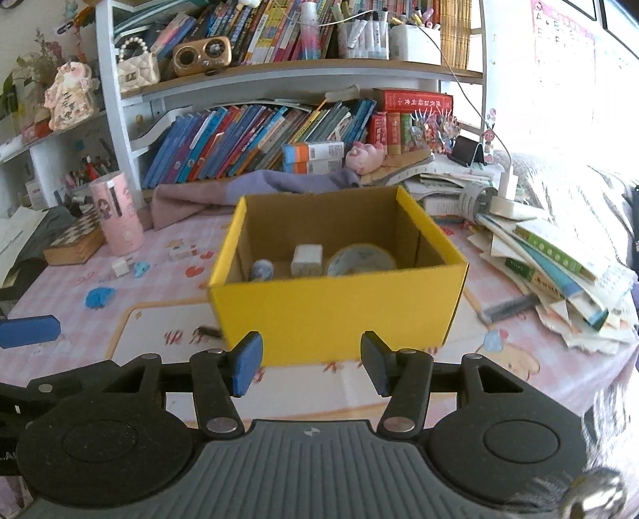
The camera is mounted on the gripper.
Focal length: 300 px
Estimate the camera's range to the surface at column 216, row 27.
(A) 55.3 centimeters (B) 32.4 centimeters
=> (A)
I want to know how far the surface at column 461, row 169 is from the camera.
(A) 43.5 centimeters (B) 60.9 centimeters
=> (B)
How far is the surface at column 469, row 38 from me, looking through this camera?
(A) 57.3 centimeters (B) 94.1 centimeters
=> (A)
Which is farther away in this picture, the surface at column 306, row 90 or the surface at column 188, row 324?
(A) the surface at column 188, row 324 (B) the surface at column 306, row 90
=> (B)
What's the length of the vector from the surface at column 469, row 38 to the surface at column 461, row 169?
(A) 40.5 centimeters (B) 158.0 centimeters (C) 20.5 centimeters (D) 80.0 centimeters
=> (A)
What depth would a depth sensor at the camera report for the surface at column 443, row 279?
(A) 12.2 centimeters (B) 128.4 centimeters (C) 26.8 centimeters (D) 58.6 centimeters
=> (C)
What's the distance from my viewpoint to the surface at column 526, row 172?
(A) 385.4 centimeters (B) 83.0 centimeters (C) 178.8 centimeters (D) 830.5 centimeters
=> (B)
The surface at column 443, row 279 to the surface at column 188, row 324, how far?
(A) 32.1 centimeters (B) 65.8 centimeters (C) 45.9 centimeters (D) 22.4 centimeters
=> (A)
